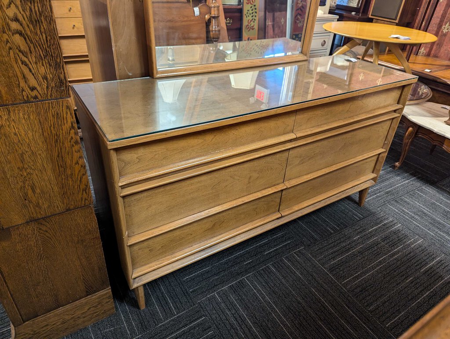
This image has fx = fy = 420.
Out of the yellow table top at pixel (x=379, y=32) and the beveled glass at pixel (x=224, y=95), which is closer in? Looks like the beveled glass.
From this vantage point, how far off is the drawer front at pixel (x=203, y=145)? The drawer front at pixel (x=203, y=145) sits about 4.8 feet away.
